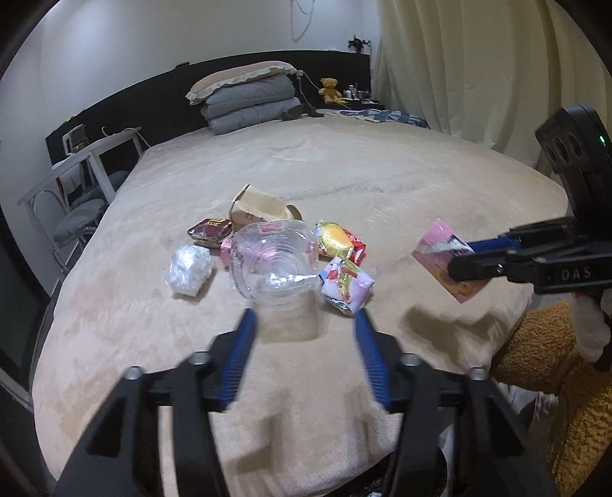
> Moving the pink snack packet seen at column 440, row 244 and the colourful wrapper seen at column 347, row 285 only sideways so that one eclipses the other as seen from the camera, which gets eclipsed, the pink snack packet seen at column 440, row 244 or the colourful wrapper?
The colourful wrapper.
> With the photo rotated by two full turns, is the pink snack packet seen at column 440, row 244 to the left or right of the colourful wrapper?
Right.
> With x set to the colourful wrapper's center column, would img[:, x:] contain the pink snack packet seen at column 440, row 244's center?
Yes.
